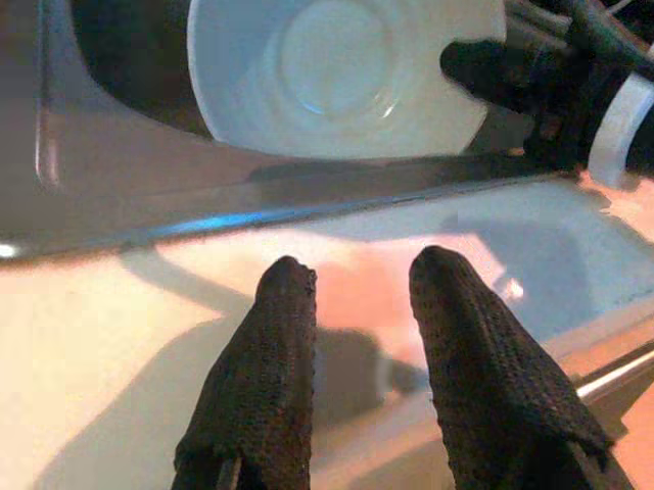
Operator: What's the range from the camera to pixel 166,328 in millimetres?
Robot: 109 mm.
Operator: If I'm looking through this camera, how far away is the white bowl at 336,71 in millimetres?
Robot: 239 mm.
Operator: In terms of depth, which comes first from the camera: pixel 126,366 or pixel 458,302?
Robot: Pixel 458,302.
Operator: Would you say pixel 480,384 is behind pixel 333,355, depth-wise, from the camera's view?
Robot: No.
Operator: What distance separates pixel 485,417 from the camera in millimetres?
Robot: 62 mm.
